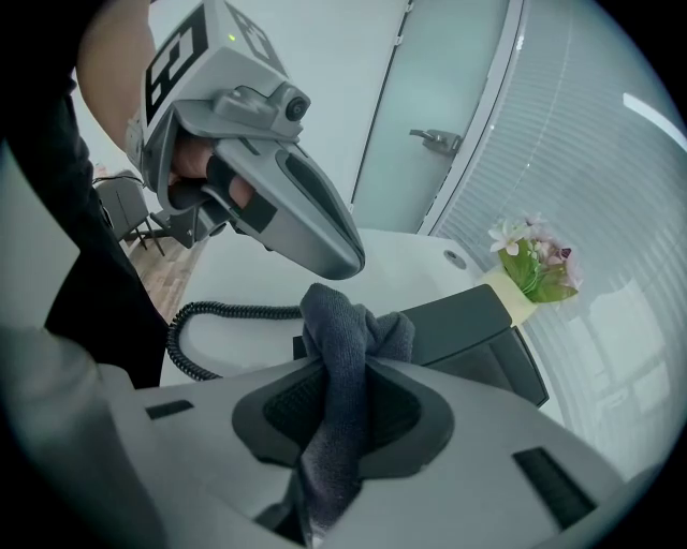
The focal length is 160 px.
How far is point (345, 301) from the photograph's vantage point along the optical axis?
0.348ft

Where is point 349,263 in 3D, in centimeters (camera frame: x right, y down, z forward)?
(0.3, -0.7, 9.5)

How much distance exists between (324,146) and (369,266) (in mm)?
1264

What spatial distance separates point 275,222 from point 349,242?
45mm

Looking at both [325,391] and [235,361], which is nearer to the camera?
[325,391]

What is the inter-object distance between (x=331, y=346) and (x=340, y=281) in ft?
0.441

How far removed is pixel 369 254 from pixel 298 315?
6.63 inches

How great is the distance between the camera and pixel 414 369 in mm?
76

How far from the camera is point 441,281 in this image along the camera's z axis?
0.911ft

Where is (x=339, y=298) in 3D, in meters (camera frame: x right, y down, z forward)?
(-0.003, 0.016, 0.107)

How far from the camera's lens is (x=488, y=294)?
11.7 cm

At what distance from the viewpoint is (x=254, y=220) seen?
7.2 centimetres

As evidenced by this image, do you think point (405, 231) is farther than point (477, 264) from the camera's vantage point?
Yes

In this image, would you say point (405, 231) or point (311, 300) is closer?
point (311, 300)

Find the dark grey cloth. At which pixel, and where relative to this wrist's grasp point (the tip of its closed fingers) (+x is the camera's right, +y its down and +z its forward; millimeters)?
[346, 334], offset (8, -17, -11)

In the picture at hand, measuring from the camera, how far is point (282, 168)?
77mm

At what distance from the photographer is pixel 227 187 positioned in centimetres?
6.5

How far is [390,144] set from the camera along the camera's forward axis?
782mm
